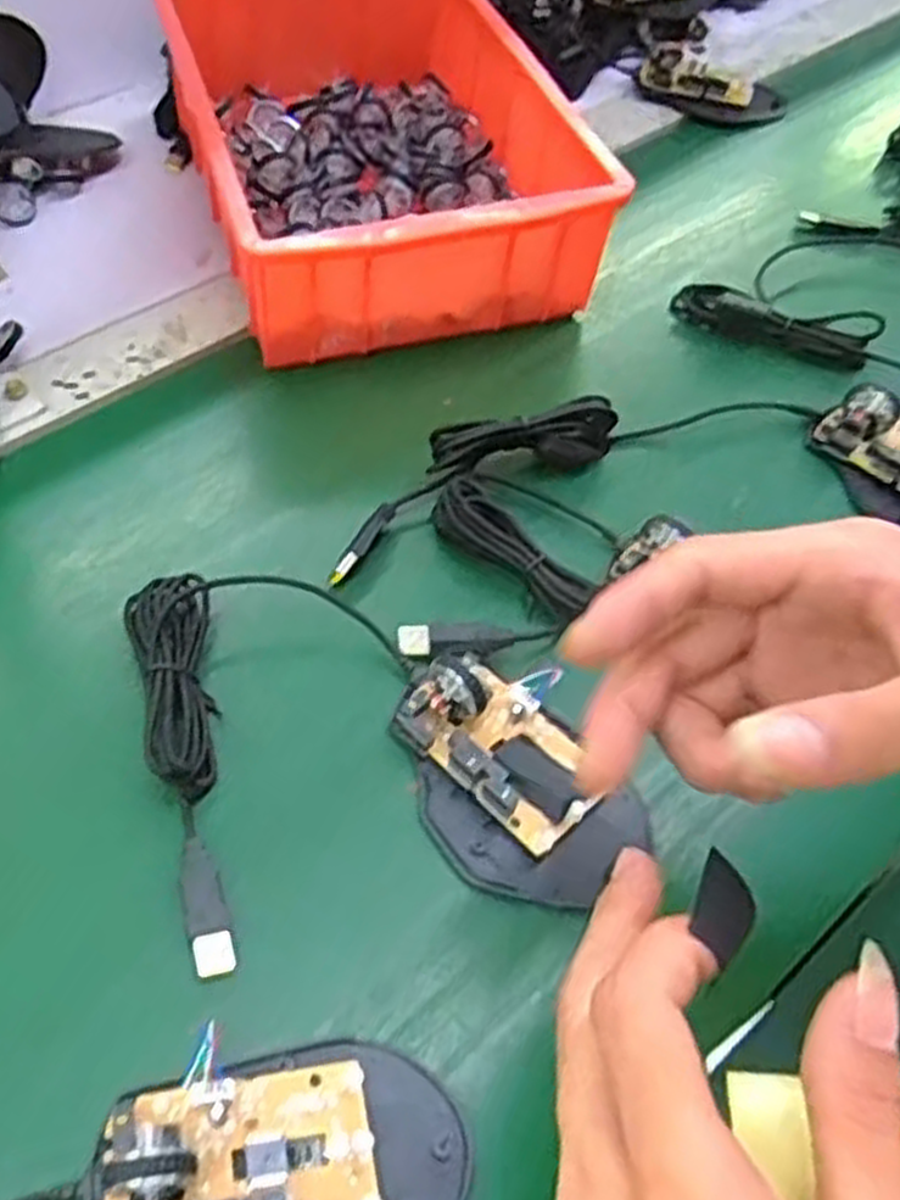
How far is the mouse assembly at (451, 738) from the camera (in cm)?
37.6
